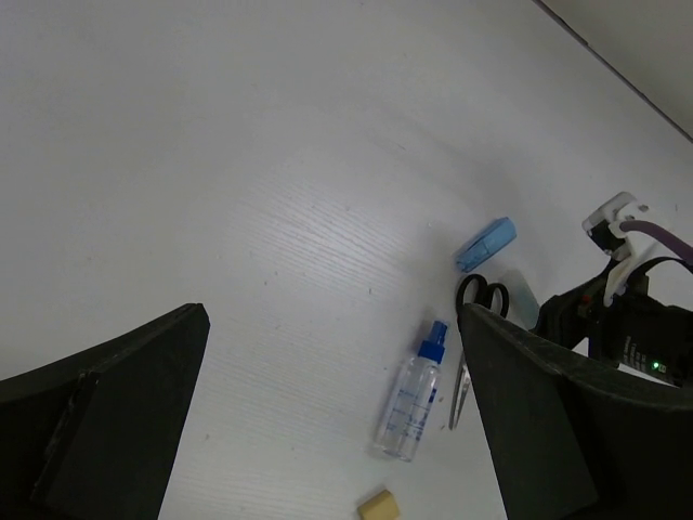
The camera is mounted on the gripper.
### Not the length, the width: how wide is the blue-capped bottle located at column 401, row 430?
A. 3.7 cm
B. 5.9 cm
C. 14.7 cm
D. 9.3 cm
A. 3.7 cm

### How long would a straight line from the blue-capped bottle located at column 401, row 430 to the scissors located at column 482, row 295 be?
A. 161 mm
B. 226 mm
A. 161 mm

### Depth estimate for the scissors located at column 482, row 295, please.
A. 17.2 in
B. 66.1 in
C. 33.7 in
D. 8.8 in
A. 17.2 in

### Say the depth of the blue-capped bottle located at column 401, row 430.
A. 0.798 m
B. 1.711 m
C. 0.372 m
C. 0.372 m

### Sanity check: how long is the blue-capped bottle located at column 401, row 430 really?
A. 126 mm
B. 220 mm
A. 126 mm

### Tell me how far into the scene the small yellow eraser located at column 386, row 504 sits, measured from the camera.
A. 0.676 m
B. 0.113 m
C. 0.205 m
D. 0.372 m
D. 0.372 m

